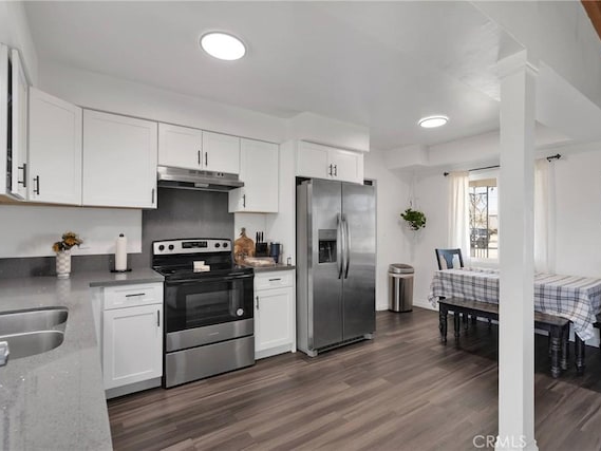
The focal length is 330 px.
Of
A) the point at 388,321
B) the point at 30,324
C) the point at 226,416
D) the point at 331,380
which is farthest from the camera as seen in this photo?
the point at 388,321

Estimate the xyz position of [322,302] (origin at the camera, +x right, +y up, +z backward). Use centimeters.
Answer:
(24, -81, -346)

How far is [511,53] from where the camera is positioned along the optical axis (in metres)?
1.77

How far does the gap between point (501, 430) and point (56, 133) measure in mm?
3430

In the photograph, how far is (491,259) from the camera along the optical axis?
15.3ft

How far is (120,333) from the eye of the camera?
2518 millimetres

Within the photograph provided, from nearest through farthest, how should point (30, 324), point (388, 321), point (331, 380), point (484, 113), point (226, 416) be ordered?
point (30, 324) → point (226, 416) → point (331, 380) → point (484, 113) → point (388, 321)

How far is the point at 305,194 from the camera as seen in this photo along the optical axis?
3.44m

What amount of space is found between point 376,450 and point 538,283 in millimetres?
2330

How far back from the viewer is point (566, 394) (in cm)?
250

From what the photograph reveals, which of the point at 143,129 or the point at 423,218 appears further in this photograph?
the point at 423,218

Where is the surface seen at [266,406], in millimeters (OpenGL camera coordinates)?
(-244, -1327, -2432)

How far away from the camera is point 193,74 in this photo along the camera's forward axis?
8.68 ft

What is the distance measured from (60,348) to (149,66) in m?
2.14

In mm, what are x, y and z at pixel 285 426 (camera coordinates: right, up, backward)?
(-94, -1328, -2186)

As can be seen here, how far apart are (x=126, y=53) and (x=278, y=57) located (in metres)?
1.06

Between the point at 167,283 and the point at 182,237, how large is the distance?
29.9 inches

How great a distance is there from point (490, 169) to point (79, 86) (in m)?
4.85

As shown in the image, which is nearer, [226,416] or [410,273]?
[226,416]

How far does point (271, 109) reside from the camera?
11.1 feet

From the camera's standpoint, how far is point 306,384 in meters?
2.75

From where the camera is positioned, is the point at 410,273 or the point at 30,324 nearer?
the point at 30,324

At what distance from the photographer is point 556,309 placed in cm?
294
